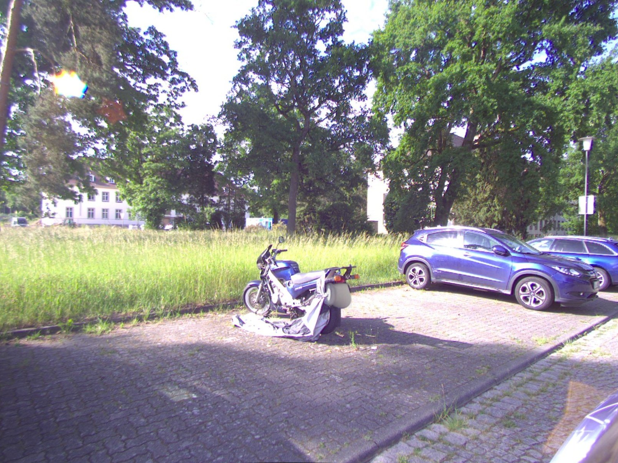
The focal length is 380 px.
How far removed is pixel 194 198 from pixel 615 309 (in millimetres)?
43561

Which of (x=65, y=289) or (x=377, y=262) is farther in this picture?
(x=377, y=262)

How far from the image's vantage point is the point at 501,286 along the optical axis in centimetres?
843

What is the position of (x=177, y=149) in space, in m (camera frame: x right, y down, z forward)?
(-16.24, -9.70, 46.49)

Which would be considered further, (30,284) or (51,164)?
(51,164)

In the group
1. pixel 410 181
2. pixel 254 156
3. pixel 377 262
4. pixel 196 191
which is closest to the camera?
pixel 377 262

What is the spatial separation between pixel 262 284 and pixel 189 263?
1.85 meters

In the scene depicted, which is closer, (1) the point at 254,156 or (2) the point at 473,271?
(2) the point at 473,271

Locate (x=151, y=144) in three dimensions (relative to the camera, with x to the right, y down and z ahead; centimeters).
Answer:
(-1956, -1042, 4658)

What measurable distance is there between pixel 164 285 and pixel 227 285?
1236mm

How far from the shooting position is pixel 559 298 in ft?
25.1

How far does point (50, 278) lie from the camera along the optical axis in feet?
19.8

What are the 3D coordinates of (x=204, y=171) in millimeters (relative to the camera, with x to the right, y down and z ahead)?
(-13372, -7376, 48403)

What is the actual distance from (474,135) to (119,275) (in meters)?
30.4

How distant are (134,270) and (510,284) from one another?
303 inches

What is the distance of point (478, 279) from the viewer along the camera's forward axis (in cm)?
876

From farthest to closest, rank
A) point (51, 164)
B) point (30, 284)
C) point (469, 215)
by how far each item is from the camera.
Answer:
point (469, 215)
point (51, 164)
point (30, 284)

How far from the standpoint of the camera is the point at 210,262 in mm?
7871

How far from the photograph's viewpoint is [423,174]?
97.5ft

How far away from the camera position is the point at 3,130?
22558 mm

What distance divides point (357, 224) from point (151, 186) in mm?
26838

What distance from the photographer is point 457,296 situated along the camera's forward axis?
8907mm

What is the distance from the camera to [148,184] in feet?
144
